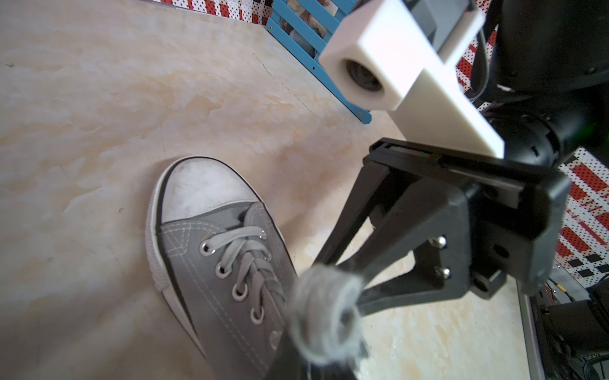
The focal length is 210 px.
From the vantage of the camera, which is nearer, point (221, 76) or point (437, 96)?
point (437, 96)

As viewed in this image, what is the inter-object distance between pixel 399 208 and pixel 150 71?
0.966 feet

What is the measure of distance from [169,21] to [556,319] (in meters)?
0.728

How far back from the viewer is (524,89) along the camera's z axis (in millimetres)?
125

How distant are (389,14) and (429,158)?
70 mm

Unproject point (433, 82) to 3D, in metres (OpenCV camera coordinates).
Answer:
(0.047, -0.037, 0.080)

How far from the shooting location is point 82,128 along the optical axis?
0.568ft

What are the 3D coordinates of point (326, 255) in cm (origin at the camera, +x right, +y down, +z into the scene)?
(1.0, 3.5, 11.6)

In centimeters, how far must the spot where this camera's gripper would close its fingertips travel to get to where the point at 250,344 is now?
4.3

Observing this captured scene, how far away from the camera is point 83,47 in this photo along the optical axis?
0.216m

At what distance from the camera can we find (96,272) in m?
0.131

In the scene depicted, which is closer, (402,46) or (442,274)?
(402,46)

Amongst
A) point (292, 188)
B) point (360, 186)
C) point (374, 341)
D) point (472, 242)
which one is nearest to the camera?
point (472, 242)

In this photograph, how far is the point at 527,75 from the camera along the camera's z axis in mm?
120

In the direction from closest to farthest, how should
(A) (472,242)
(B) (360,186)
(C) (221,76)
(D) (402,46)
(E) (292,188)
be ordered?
(D) (402,46) < (A) (472,242) < (B) (360,186) < (E) (292,188) < (C) (221,76)

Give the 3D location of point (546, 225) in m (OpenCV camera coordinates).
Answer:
(0.096, 0.014, 0.086)

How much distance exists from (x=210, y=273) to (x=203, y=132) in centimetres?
15.8

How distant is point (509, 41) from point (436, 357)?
263 mm

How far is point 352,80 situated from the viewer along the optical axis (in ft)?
0.286

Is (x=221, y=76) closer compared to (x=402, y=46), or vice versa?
(x=402, y=46)

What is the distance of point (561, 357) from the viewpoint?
313mm

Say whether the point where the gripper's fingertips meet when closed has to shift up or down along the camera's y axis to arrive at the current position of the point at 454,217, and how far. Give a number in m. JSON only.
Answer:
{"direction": "up", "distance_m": 0.038}

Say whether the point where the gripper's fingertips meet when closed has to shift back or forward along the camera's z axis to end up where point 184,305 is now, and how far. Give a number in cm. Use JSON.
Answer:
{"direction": "forward", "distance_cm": 2.1}

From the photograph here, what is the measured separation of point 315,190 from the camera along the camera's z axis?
0.267m

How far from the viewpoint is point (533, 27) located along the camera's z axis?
10.9 centimetres

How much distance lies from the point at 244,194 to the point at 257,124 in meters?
0.139

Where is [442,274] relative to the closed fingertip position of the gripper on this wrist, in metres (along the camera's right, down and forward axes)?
(0.068, -0.009, 0.013)
